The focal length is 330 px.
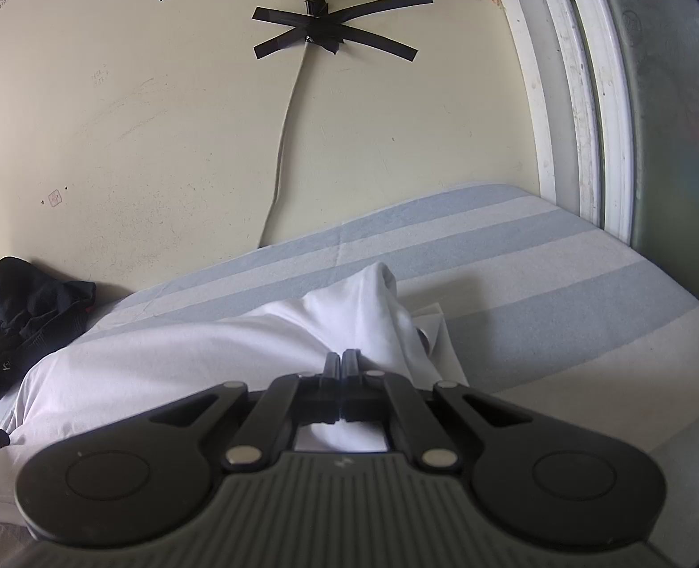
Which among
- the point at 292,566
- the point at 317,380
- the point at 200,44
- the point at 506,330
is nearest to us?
the point at 292,566

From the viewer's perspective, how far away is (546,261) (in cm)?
22.2

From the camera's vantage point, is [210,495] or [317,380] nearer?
[210,495]

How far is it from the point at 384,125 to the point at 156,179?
32.1 centimetres

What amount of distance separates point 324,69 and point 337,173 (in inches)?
5.34

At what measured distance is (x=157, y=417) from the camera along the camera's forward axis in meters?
0.065

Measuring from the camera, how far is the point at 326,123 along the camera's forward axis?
0.364 m

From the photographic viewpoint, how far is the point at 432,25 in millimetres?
305

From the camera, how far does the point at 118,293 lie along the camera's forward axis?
1.538 ft

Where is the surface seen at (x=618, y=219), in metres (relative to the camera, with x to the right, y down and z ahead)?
(0.311, -0.077, 0.279)

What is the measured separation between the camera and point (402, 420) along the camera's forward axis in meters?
0.069

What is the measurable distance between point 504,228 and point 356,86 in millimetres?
240

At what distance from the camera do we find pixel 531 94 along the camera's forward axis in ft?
1.042

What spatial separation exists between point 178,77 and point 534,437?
1.635ft

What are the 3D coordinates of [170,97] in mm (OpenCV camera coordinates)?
(-244, -256, 346)

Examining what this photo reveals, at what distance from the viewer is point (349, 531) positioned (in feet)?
0.126

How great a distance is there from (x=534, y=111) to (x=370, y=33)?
0.228 m

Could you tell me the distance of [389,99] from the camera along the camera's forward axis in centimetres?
34.9

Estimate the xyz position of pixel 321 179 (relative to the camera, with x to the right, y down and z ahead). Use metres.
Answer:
(-0.035, -0.129, 0.392)

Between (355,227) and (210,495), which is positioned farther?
(355,227)

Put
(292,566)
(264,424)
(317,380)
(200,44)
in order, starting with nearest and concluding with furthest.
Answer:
1. (292,566)
2. (264,424)
3. (317,380)
4. (200,44)

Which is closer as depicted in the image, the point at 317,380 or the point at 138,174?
the point at 317,380

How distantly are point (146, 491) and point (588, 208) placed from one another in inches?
18.82
